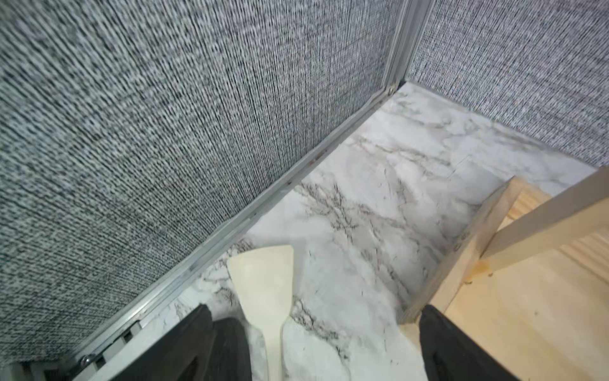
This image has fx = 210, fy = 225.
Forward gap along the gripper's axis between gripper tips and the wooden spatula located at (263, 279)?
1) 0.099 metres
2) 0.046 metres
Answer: 1
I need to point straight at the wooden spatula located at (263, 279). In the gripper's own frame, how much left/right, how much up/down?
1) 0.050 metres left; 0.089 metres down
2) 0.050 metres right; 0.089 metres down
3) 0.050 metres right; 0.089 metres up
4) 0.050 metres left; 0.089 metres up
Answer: 1
